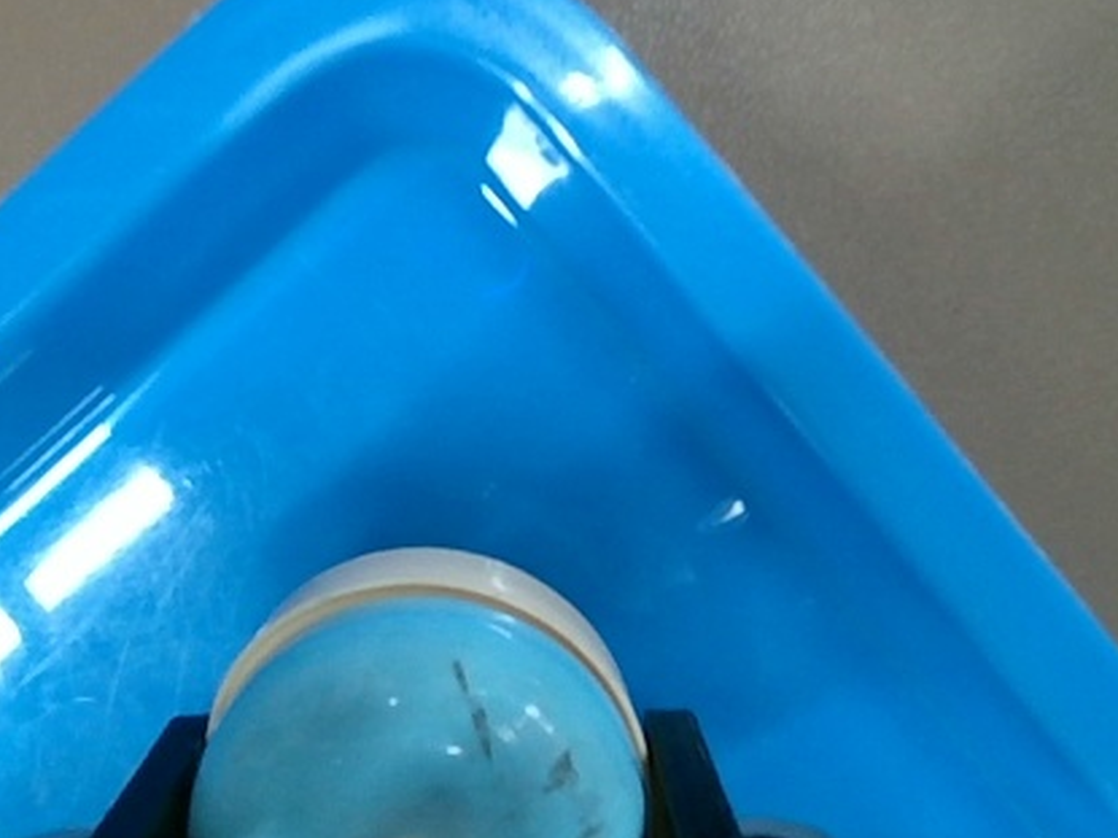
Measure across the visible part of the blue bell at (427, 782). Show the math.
True size ≈ 5.7 cm
Edge pixels: (195, 782), (647, 782)
Size in the image = 647 - 195 = 452 px
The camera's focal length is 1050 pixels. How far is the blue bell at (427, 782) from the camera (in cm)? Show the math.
Depth = focal length · true size / size in the image = 1050 · 5.7 / 452 = 13.2 cm
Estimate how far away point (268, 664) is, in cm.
13.4
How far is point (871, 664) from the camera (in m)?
0.166
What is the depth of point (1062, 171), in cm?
16.0
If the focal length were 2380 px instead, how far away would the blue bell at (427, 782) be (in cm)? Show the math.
Depth = focal length · true size / size in the image = 2380 · 5.7 / 452 = 30.0 cm
